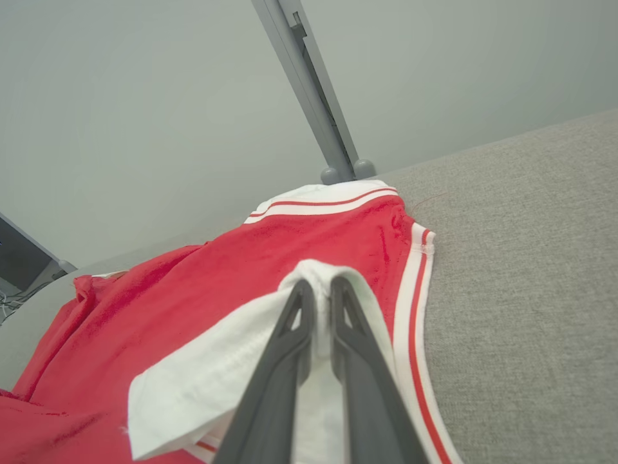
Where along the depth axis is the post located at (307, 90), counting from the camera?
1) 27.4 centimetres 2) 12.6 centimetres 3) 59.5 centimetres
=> 3)
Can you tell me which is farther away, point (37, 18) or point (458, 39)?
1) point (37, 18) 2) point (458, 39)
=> 1)
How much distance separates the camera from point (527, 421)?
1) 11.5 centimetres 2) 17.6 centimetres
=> 1)
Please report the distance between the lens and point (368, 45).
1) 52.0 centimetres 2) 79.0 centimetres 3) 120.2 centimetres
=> 1)
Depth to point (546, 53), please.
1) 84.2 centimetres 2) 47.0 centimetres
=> 2)
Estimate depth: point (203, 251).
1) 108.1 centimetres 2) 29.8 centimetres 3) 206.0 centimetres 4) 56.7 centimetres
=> 2)
